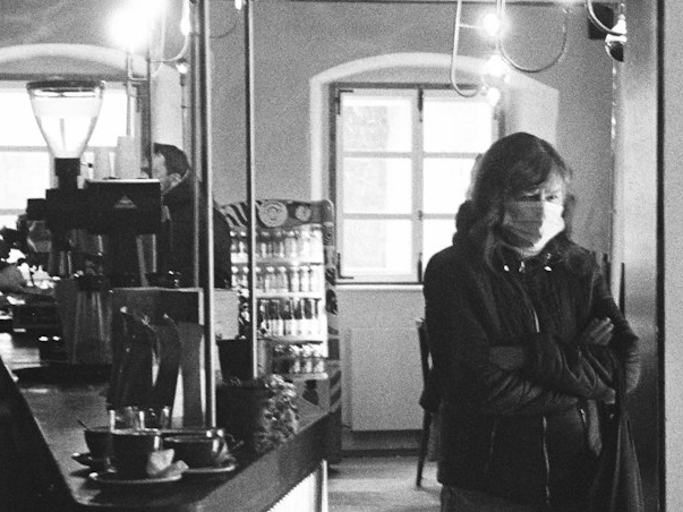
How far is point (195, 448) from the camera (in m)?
2.78
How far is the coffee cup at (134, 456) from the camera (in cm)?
262.3
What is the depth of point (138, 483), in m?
2.62
